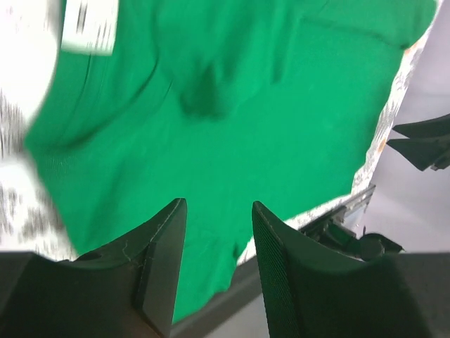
With col = int(2 * x / width), which index would the white label at pixel (x=89, y=28) get, column 0 or column 1?
column 0
To slip past the white label at pixel (x=89, y=28) without contact, should the gripper travel along the left or right part of the frame?
right
